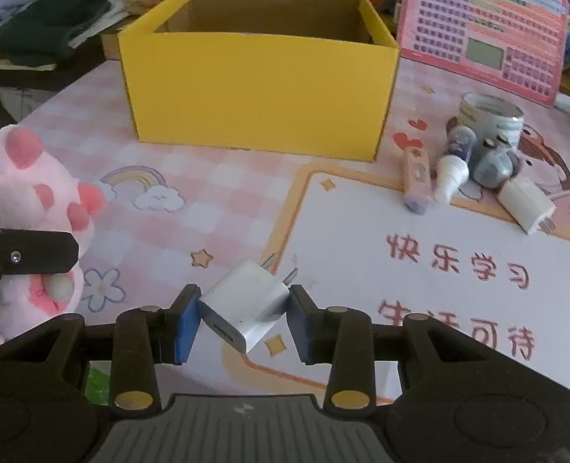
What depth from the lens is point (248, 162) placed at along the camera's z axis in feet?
1.117

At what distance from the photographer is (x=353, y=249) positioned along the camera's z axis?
11.12 inches

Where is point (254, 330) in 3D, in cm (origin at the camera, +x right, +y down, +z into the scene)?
(-1.0, 3.5, 12.7)

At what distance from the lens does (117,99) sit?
16.18 inches

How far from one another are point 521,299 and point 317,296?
0.177 m

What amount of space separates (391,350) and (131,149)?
33.3 cm

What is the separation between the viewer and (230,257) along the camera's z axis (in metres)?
0.269

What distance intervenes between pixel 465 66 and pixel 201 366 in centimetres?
60.2

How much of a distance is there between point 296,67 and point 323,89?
31 mm

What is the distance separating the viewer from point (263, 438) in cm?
5.0

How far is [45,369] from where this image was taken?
57 millimetres

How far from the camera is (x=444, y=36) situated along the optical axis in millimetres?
522

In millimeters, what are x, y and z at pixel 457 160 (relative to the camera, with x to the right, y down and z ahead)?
(164, -64, 316)

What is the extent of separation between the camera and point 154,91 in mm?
307

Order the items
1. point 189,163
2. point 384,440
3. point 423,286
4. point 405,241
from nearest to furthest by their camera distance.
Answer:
1. point 384,440
2. point 423,286
3. point 405,241
4. point 189,163

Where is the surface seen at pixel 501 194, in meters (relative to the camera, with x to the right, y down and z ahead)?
(0.218, -0.033, 0.322)

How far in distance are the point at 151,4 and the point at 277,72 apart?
0.354 metres

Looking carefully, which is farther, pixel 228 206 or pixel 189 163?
pixel 189 163

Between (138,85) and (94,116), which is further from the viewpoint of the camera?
(94,116)

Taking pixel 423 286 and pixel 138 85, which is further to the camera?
pixel 138 85

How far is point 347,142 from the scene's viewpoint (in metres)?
0.337

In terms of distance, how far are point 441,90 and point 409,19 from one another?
0.505ft

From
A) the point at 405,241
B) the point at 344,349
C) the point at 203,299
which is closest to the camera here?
the point at 344,349
